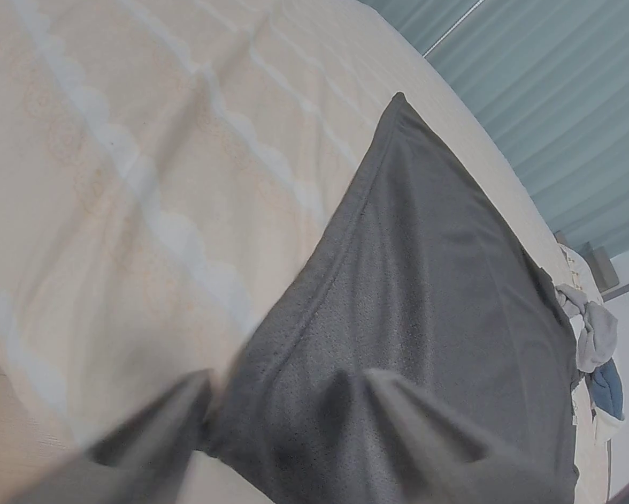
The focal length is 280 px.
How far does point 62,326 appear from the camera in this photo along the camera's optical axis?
66mm

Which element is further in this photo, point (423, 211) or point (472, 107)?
point (472, 107)

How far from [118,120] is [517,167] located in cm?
180.3

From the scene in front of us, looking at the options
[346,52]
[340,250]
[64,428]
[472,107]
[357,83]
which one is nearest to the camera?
[64,428]

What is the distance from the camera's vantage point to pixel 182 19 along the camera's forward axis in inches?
6.07

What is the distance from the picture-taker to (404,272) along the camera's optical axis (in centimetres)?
17.2

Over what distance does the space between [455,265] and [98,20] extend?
32.5 cm

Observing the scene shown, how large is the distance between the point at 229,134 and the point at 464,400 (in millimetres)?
227

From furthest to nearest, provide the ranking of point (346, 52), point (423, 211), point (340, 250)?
point (346, 52), point (423, 211), point (340, 250)

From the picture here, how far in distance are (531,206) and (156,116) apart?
130.5cm

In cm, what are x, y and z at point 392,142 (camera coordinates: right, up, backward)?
(7.8, 10.5, -25.6)

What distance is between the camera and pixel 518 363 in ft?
0.79

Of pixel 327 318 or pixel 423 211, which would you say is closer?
pixel 327 318

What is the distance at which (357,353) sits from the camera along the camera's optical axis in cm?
12.7

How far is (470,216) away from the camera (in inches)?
12.10

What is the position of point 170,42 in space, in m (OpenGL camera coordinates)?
(-0.091, 0.137, -0.137)

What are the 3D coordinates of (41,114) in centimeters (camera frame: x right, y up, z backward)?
(-11.5, 5.8, -7.6)

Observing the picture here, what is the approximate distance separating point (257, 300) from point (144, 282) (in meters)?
0.04

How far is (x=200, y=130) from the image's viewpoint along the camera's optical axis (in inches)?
4.97

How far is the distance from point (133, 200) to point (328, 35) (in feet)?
1.25

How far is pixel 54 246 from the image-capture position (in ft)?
0.23

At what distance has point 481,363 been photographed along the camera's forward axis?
0.661 feet

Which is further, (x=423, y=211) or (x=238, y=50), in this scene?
(x=423, y=211)
